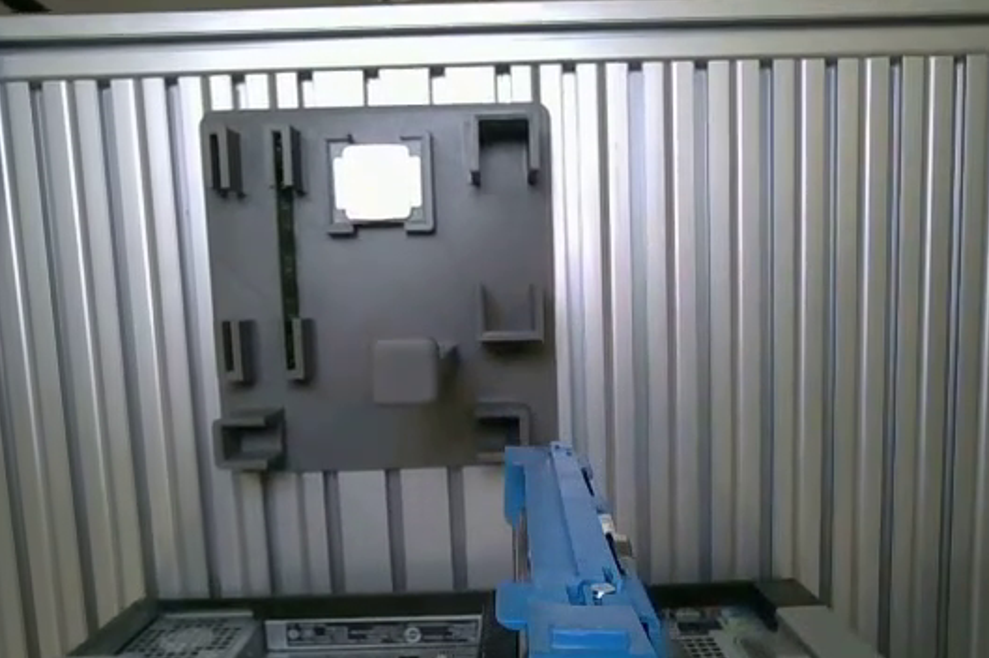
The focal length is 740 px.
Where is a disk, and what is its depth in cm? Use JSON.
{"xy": [569, 643], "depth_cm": 11.9}
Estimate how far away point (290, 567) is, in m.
0.467
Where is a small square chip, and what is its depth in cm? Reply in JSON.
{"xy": [378, 184], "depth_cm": 43.0}
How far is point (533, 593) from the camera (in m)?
0.147
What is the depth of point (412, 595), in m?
0.455
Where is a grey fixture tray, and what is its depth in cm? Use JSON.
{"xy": [382, 305], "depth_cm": 44.8}
